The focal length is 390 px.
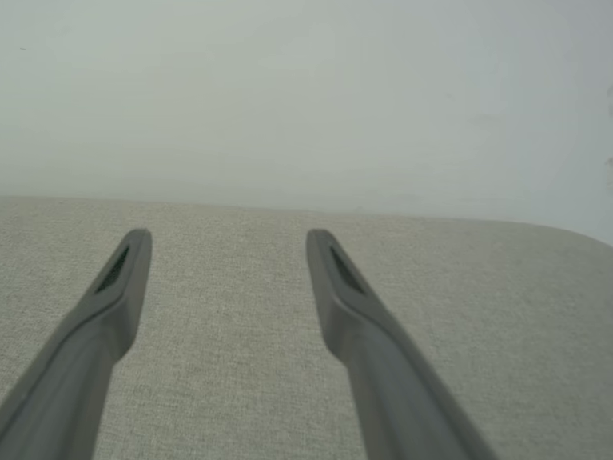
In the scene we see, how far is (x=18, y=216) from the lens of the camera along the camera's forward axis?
1.301 ft

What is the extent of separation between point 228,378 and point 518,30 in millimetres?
532

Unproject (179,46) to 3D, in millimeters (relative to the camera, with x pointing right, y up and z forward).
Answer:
(-168, 248, 496)

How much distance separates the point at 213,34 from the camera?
49.3 centimetres

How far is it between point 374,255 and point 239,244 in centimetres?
12.9

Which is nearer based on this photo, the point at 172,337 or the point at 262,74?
the point at 172,337

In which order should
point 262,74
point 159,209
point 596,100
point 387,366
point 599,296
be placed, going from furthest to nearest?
point 596,100
point 262,74
point 159,209
point 599,296
point 387,366

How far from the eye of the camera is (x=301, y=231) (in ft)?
1.386

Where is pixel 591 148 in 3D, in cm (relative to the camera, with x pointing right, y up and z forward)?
(38.6, 11.3, 61.1)

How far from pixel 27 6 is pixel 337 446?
2.042ft

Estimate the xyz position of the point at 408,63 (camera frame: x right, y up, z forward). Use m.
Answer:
(0.129, 0.215, 0.534)

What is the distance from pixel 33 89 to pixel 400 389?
0.654 m

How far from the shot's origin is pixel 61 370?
0.061m

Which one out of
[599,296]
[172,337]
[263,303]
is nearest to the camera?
[172,337]

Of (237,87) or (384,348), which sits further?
(237,87)

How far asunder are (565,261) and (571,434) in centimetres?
21.0

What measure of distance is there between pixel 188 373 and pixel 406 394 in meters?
0.220

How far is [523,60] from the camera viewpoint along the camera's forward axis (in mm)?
543

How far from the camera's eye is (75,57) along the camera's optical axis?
492 mm

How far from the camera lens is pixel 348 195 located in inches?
24.73

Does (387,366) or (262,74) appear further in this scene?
(262,74)

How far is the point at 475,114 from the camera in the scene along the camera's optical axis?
574mm

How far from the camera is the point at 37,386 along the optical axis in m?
0.058
